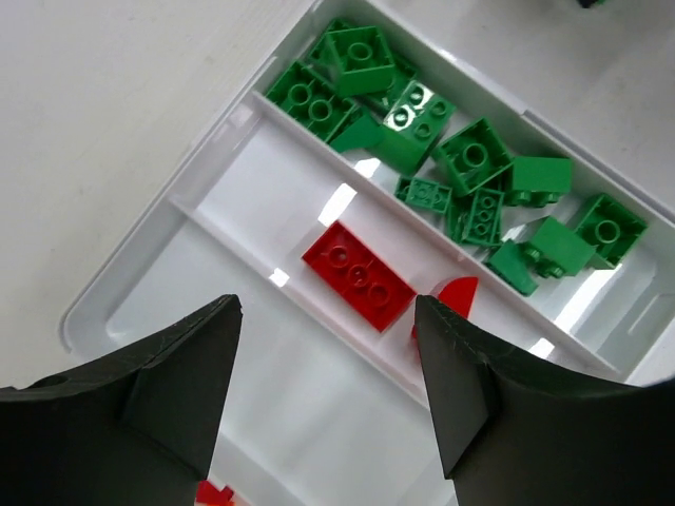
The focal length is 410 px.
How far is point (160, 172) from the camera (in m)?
0.282
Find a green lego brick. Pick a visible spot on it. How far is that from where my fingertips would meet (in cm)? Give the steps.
Where the fingertips would meet: pixel (324, 303), depth ≈ 14.9 cm
Green lego brick: pixel (471, 157), depth ≈ 23.5 cm
Forward = object depth - fingertip depth = 23.5 - 14.9 = 8.6 cm
Right of the fingertips ≈ 8.1 cm
Down from the fingertips ≈ -7.4 cm
Straight-line distance = √(forward² + right² + down²) = √(8.6² + 8.1² + (-7.4)²) = 13.9 cm
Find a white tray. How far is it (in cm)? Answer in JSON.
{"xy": [258, 190], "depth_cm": 27.0}
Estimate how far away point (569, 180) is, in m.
0.227
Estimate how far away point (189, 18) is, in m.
0.289
